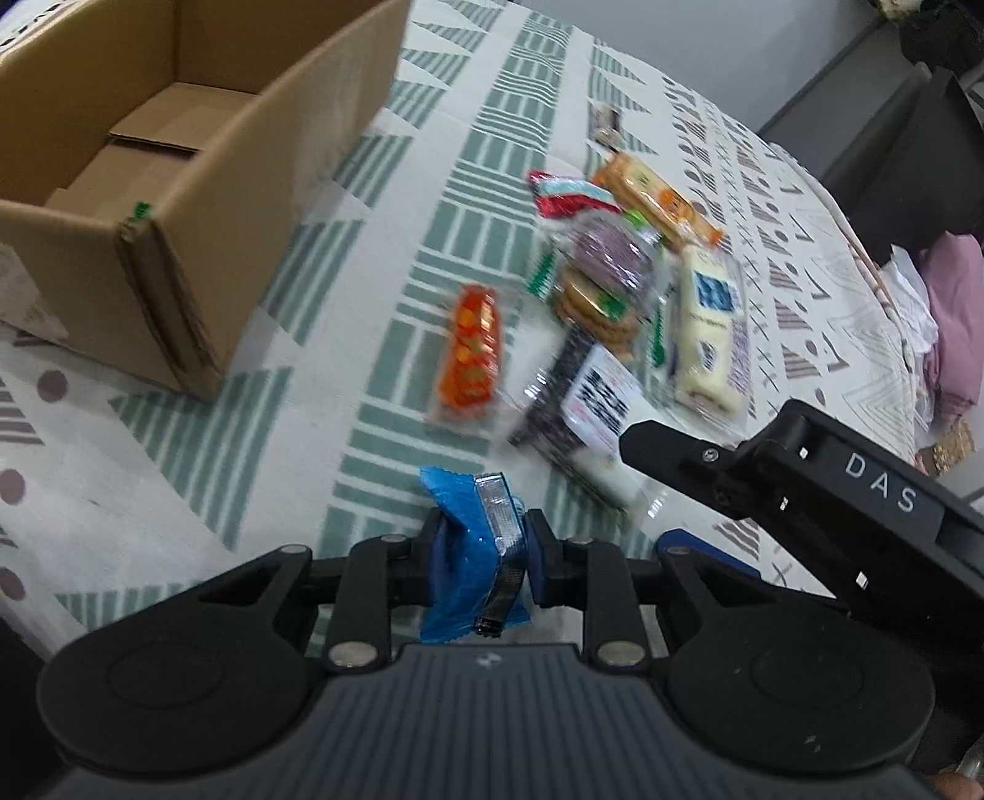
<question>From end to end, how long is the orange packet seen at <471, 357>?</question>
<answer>~54 millimeters</answer>
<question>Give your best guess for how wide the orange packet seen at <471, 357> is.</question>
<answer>~21 millimeters</answer>
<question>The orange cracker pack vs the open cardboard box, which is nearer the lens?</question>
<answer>the open cardboard box</answer>
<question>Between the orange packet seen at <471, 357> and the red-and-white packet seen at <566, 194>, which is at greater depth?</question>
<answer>the red-and-white packet</answer>
